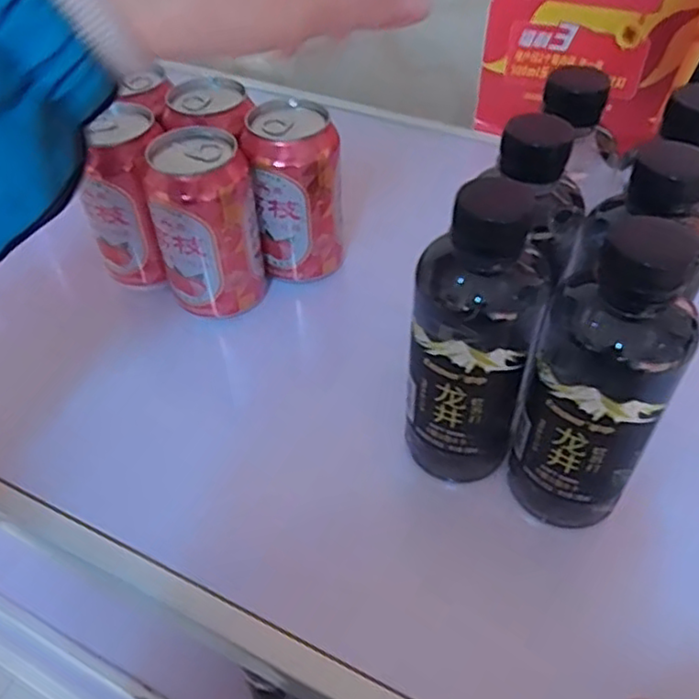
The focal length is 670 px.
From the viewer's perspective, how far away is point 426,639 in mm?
598

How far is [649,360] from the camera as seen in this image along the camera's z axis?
0.265 m

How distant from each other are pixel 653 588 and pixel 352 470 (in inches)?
10.29

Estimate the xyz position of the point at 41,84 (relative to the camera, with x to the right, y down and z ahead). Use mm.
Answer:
(-102, -88, 221)

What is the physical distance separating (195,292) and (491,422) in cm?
21.6

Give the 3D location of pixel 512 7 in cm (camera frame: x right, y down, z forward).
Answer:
(13.9, -29.2, 57.0)

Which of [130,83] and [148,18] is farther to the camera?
[130,83]

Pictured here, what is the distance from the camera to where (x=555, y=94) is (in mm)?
344

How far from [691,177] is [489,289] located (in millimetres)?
95

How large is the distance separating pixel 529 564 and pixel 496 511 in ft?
0.169

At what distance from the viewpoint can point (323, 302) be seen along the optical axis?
51.9cm

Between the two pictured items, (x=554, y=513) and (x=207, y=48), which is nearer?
(x=207, y=48)

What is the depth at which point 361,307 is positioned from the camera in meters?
0.532

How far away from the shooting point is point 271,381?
54.0cm

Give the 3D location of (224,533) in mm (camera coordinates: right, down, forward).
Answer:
(-112, 164, 596)

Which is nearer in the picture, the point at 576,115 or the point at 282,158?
the point at 576,115

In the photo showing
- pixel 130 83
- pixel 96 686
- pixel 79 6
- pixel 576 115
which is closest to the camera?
pixel 79 6

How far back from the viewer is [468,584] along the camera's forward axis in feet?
1.943

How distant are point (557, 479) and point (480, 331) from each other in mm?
86

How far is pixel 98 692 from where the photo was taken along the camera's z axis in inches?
46.50

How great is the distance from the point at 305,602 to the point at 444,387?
1.242 ft

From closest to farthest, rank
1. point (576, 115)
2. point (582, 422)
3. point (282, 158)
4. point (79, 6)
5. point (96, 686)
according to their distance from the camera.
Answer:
point (79, 6) → point (582, 422) → point (576, 115) → point (282, 158) → point (96, 686)

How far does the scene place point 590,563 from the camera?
21.96 inches
